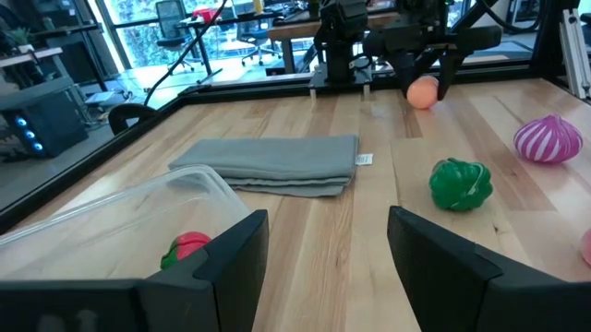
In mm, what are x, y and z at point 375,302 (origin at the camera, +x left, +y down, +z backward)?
(-55, 96, -214)

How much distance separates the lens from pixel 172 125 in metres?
0.598

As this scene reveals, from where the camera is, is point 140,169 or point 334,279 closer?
point 334,279

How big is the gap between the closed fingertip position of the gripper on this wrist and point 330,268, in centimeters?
15.1

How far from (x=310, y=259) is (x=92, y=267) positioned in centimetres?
20.9

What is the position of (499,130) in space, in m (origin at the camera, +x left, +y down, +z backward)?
(-0.270, -0.052, -0.399)

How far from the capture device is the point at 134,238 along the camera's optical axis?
312 mm

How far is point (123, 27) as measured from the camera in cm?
394.6

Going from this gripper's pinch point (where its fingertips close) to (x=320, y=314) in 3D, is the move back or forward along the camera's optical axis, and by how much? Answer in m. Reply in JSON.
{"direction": "forward", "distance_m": 0.102}

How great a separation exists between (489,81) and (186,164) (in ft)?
1.827

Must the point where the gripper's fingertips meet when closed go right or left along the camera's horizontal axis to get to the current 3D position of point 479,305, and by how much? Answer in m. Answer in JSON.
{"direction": "right", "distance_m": 0.026}

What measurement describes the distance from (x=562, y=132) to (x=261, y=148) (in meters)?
0.341

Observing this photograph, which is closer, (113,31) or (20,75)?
(20,75)

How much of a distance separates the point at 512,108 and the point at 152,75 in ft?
14.526

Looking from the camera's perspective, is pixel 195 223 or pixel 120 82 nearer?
pixel 195 223

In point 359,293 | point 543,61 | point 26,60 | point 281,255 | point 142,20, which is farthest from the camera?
point 142,20

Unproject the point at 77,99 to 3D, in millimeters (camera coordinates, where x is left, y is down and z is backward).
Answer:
(2258, -717, -3020)

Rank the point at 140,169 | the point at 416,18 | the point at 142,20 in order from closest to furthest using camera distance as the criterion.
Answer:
the point at 416,18
the point at 140,169
the point at 142,20

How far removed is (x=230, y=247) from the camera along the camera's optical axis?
74mm

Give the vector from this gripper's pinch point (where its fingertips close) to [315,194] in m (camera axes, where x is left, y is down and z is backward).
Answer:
(-0.008, 0.008, -0.219)

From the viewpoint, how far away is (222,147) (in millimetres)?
440

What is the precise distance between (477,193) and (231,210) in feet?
0.691

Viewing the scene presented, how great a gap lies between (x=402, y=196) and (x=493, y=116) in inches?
9.57

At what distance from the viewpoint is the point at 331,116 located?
523 millimetres

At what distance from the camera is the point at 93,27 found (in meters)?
3.536

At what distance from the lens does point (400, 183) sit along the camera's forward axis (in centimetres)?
33.0

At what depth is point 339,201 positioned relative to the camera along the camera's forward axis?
31.9cm
